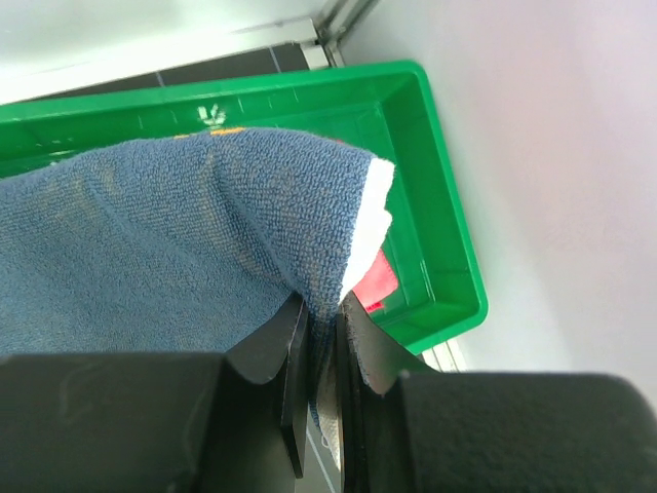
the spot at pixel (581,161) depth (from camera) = 28 centimeters
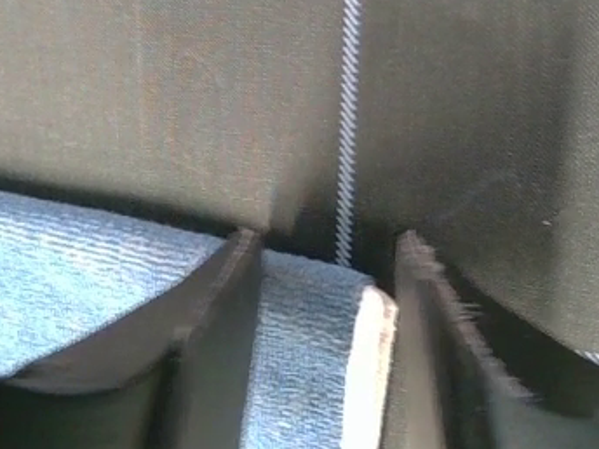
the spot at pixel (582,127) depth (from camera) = 13 centimeters
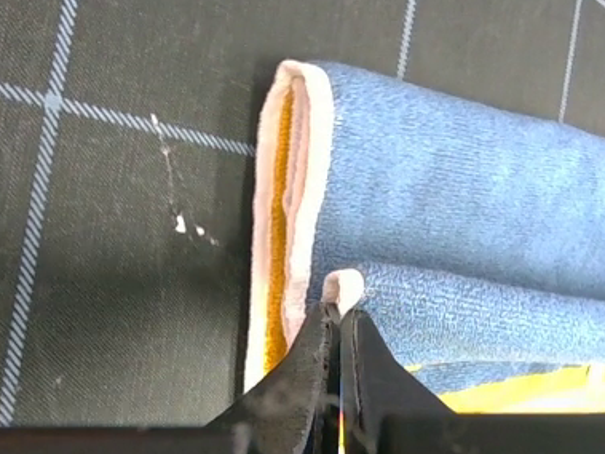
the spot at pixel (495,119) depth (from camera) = 20 centimeters
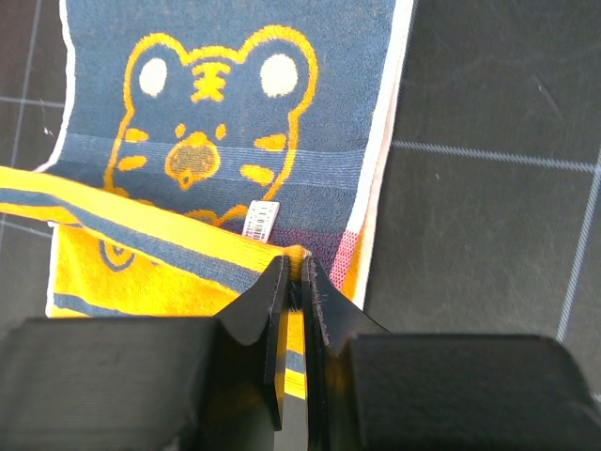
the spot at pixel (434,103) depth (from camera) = 20 centimeters
